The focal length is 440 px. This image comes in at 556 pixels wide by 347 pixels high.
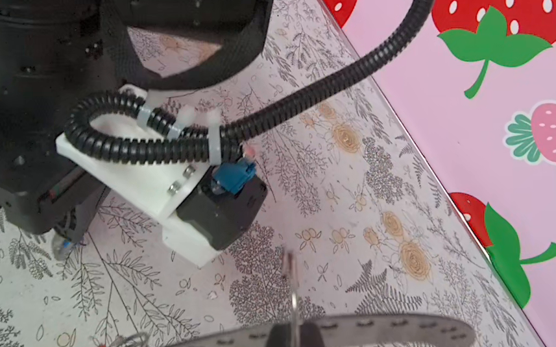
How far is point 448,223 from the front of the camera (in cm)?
54.0

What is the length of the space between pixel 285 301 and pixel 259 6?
0.893ft

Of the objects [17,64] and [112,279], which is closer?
[17,64]

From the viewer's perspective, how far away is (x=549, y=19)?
46.2 centimetres

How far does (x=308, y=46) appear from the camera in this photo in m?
0.578

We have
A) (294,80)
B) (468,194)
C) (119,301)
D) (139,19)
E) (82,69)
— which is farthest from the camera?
(468,194)

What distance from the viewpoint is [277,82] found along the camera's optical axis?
0.511 metres

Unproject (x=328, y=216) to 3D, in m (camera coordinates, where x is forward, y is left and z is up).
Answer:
(0.449, -0.052, -0.038)

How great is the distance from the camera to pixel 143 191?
0.669 feet

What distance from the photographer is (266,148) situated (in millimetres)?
452

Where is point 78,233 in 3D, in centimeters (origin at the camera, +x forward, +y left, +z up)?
(28.3, 12.2, -3.3)

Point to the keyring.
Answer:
(359, 328)

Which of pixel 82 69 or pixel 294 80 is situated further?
pixel 294 80

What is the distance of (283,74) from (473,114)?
9.88 inches

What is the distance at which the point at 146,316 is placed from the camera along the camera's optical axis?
32.4cm

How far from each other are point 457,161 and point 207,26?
494 mm

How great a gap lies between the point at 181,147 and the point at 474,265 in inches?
18.23

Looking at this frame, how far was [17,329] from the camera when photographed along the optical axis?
286 mm
